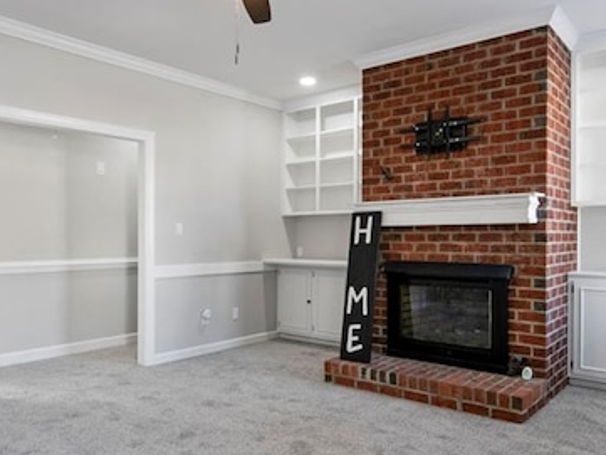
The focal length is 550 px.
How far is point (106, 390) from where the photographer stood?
4178 millimetres

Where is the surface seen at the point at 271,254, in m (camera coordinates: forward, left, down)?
(6.13, 0.35, 0.29)

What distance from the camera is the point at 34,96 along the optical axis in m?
4.15

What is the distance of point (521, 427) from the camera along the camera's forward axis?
328 cm

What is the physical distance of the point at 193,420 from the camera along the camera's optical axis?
11.4 ft

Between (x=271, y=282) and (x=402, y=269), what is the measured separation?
6.86 feet

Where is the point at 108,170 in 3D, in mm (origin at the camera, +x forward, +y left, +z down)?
(5887, 2073, -617)

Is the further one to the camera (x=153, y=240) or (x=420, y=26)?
(x=153, y=240)

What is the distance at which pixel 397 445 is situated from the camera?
10.0ft

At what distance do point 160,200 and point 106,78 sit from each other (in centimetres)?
115

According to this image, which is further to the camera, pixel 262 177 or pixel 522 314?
pixel 262 177

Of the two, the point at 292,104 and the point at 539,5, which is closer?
the point at 539,5

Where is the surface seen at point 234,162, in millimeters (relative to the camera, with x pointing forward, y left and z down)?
(5738, 717, -693)

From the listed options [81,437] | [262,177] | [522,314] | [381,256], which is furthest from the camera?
[262,177]

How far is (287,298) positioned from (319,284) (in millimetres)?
482

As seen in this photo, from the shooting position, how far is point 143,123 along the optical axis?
4884 mm

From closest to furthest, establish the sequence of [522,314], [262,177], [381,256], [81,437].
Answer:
[81,437], [522,314], [381,256], [262,177]

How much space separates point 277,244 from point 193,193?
1.27 m

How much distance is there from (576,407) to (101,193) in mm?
4781

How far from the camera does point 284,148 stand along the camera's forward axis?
6.27 metres

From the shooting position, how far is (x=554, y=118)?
3.85 m

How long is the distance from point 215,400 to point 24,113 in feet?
8.26

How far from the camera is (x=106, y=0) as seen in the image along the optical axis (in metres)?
3.57
